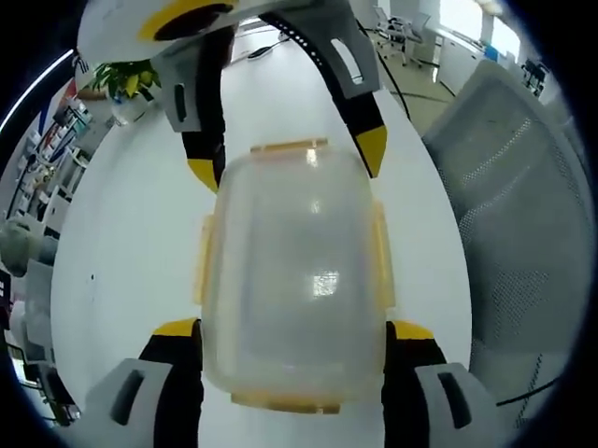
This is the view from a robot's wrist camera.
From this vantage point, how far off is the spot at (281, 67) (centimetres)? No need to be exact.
Its depth is about 37 centimetres.
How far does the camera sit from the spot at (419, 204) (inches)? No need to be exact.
7 inches.
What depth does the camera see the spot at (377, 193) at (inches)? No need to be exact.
Depth: 8 inches.
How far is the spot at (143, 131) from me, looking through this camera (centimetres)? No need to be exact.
That's 40 centimetres.
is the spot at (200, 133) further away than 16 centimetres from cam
no
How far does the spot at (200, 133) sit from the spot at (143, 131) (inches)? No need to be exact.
Close to 22 inches.
